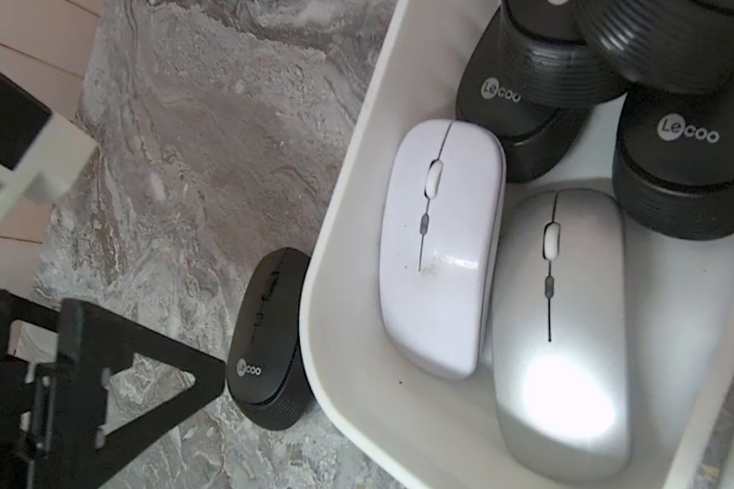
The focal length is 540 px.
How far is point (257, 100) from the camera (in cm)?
39.2
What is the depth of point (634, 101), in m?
0.209
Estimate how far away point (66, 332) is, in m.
0.189
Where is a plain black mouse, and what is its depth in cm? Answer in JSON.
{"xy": [266, 378], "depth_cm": 29.9}
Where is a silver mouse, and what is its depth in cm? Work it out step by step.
Pixel: (558, 290)
Edge pixels: (492, 339), (626, 334)
Span in the image = sqrt((626 - 492)^2 + (339 - 334)^2) = 134 px
Physical span: about 5.5 cm
Distance = focal length * physical span / span in the image = 540 * 5.5 / 134 = 22.2 cm
